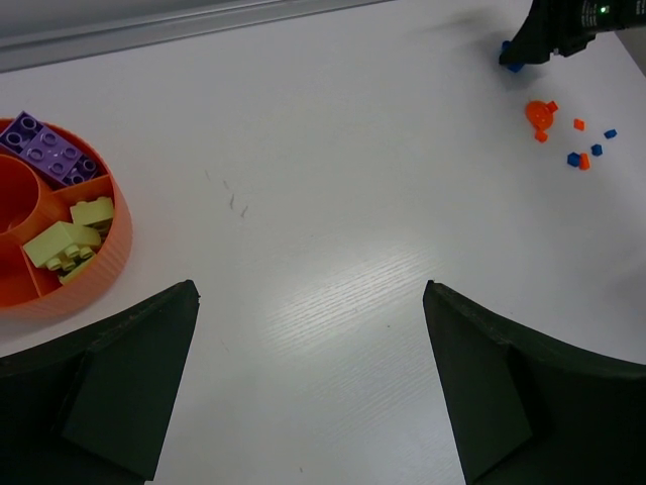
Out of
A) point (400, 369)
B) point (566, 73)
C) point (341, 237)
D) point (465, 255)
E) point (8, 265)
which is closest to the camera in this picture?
point (8, 265)

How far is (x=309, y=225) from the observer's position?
1.451 ft

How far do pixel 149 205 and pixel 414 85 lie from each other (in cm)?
37.7

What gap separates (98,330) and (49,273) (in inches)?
10.03

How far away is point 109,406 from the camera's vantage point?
90 mm

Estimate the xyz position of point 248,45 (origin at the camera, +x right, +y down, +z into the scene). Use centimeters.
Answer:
(-9.8, -24.8, 49.5)

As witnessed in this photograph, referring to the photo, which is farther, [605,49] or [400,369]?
[605,49]

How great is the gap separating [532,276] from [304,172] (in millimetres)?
314

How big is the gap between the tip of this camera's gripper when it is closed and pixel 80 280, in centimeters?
22.6

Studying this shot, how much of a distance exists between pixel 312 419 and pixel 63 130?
1.091 feet

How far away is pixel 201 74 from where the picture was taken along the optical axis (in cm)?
46.6

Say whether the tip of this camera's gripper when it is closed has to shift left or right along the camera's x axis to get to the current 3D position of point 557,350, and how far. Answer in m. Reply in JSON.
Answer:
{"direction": "right", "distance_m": 0.055}

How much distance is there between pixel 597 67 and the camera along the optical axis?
65.5 cm

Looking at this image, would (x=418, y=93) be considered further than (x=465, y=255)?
Yes

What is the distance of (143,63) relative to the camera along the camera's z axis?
0.452 metres

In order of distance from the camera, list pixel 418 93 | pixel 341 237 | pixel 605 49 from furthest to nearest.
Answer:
pixel 605 49
pixel 418 93
pixel 341 237

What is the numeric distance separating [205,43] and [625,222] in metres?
0.624

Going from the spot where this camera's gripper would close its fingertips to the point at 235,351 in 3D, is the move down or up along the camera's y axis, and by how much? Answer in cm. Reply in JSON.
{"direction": "down", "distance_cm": 8.7}

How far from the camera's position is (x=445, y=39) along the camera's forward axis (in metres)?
0.585

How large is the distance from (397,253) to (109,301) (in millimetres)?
303

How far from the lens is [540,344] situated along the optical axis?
0.282 ft

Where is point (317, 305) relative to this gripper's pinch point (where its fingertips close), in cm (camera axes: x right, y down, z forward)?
(-0.3, 4.8, 26.8)

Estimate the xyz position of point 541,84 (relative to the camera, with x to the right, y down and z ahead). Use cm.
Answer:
(33.3, -24.5, 60.7)

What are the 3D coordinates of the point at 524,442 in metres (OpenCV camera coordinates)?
(0.039, 0.039, 0.077)

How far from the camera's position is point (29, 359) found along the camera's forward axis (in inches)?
3.10

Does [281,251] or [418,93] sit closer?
[281,251]

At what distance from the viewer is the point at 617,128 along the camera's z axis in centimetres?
62.1
